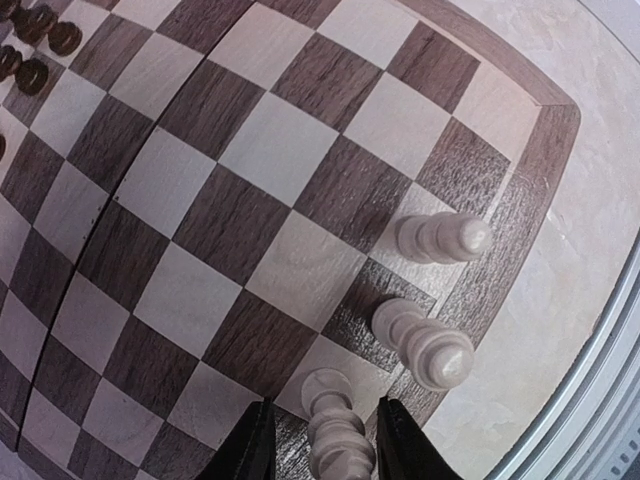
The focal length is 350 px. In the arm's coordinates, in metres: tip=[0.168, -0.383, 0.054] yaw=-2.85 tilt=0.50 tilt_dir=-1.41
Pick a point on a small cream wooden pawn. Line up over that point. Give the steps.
Small cream wooden pawn: at (343, 455)
Spot straight below the gripper: (325, 415)
Gap right in the image ~ 0.002 m
Gap up in the image ~ 0.003 m
Image right, in the arm's axes = (cos(yaw), sin(yaw)) = (cos(-2.85), sin(-2.85)) = (-0.958, -0.287)
Image up, in the arm's axes = (-sin(yaw), cos(yaw)) = (0.287, -0.958)
Move = gap right * image right + gap up * image up = 0.002 * (-0.958, -0.287) + 0.003 * (0.287, -0.958) = (-0.001, -0.003) m
Goal = tip + move = (0.168, -0.383) + (-0.001, -0.003) = (0.167, -0.386) m
Distance to move = sqrt((-0.001)**2 + (-0.003)**2) = 0.003 m
Lined up before the move (within 0.02 m)? 0.003 < 0.02, so yes
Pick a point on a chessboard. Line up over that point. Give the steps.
Chessboard: at (214, 169)
Spot straight below the gripper: (325, 415)
Gap right in the image ~ -0.035 m
Gap up in the image ~ 0.076 m
Image right, in the arm's axes = (cos(yaw), sin(yaw)) = (cos(-2.85), sin(-2.85)) = (-0.958, -0.287)
Image up, in the arm's axes = (-sin(yaw), cos(yaw)) = (0.287, -0.958)
Move = gap right * image right + gap up * image up = -0.035 * (-0.958, -0.287) + 0.076 * (0.287, -0.958) = (0.055, -0.063) m
Goal = tip + move = (0.168, -0.383) + (0.055, -0.063) = (0.223, -0.446) m
Distance to move = sqrt(0.055**2 + (-0.063)**2) = 0.084 m
Lined up before the move (within 0.02 m)? 0.084 >= 0.02, so no
